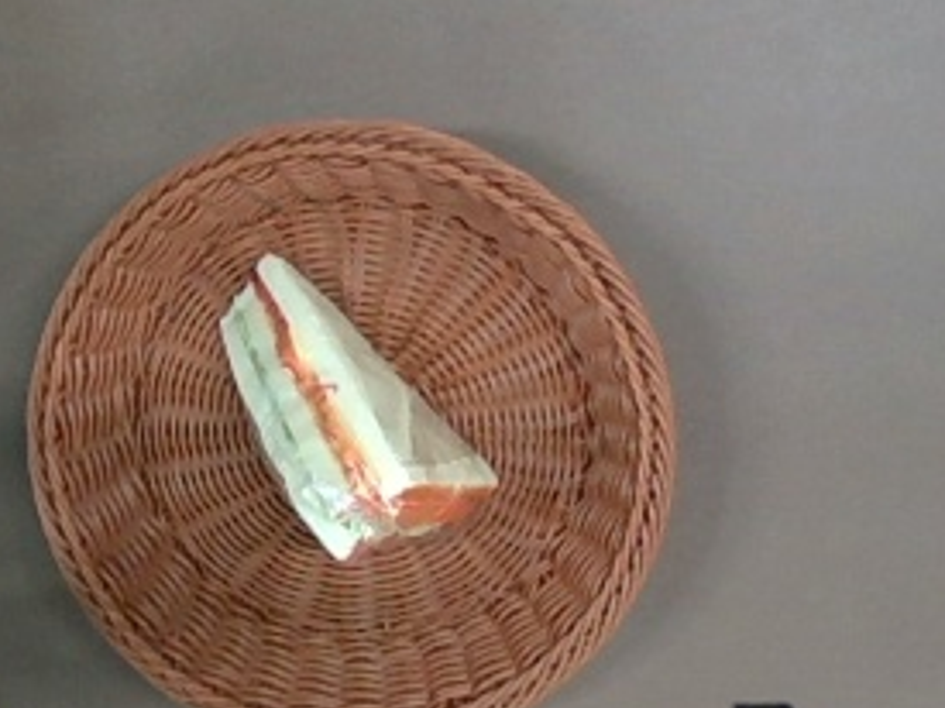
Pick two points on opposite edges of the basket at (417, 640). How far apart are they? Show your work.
Physical size ≈ 28.7 cm
Edge pixels: (32, 436), (671, 436)
Size in the image = 671 - 32 = 639 px
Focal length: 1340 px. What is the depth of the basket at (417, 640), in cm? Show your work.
Distance = focal length · physical size / size in the image = 1340 · 28.7 / 639 = 60.2 cm
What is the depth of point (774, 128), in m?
0.633
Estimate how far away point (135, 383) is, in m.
0.634
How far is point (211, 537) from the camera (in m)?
0.653
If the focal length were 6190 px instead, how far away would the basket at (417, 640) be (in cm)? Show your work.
Distance = focal length · physical size / size in the image = 6190 · 28.7 / 639 = 278.0 cm
